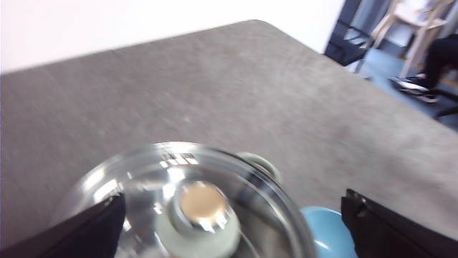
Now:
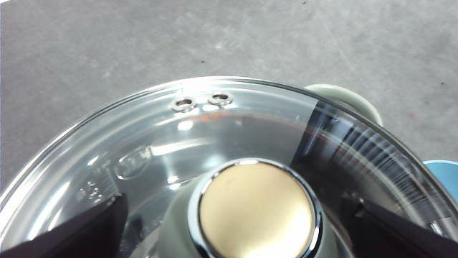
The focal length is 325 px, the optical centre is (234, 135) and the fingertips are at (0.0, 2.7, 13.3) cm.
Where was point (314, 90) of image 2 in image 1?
[241, 155]
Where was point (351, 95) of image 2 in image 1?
[263, 160]
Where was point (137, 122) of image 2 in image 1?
[139, 166]
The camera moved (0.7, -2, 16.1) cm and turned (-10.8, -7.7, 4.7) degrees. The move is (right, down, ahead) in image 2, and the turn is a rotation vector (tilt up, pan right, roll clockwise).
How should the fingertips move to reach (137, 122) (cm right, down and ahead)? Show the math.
Match in image 1: (139, 166)
Lens distortion: small
Corrected for the turn = (139, 166) rotated by (10.8, 7.7, -4.7) degrees = (185, 110)
Parallax in x = 185 - 137 = 48 px
Pixels from centre = 185 - 234 = -49 px
Depth = (focal length × move right - pixels from centre × move ahead) / parallax = (325 × 0.7 - (-49) × 16.1) / 48 = (227.5 - (-788.9)) / 48 = 1016.4 / 48 = 21.2 cm
Right of the camera = (x - centre x) × depth / focal length = (137 - 234) × 21.2 / 325 = -6.3 cm
Down from the camera = (y - centre y) × depth / focal length = (122 - 135) × 21.2 / 325 = -0.8 cm
Offset = (right, down, depth) - fingertips = (-6.3, -0.8, 21.2) - (0.0, 2.7, 13.3) = (-6.3, -3.5, 7.9) cm
If I closed now, would that point be between the fingertips? no
